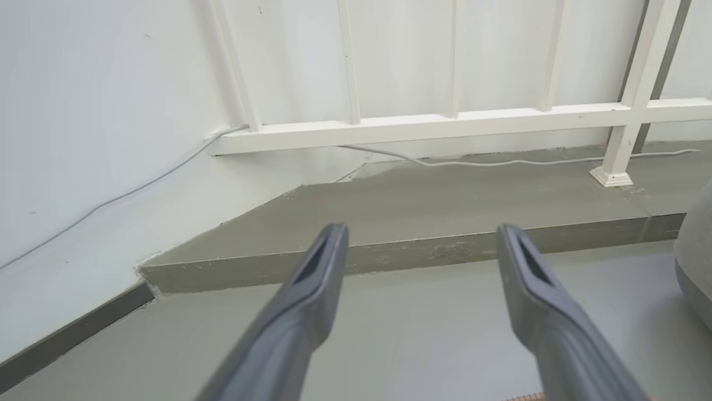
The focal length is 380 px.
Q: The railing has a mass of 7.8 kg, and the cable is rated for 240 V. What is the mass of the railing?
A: The railing has a mass of 7.8 kg.
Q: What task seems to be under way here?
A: Unclear; the gripper is open and holding nothing.
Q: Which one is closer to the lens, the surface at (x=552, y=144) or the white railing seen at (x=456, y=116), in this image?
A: The white railing seen at (x=456, y=116)
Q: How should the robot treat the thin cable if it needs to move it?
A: Grip it lightly and avoid yanking.
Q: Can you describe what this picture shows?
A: Two grey gripper fingers point toward a raised grey-green ledge with a white railing above it, a thin pale cable running along the white wall and ledge, and part of a rounded grey object at the right edge.
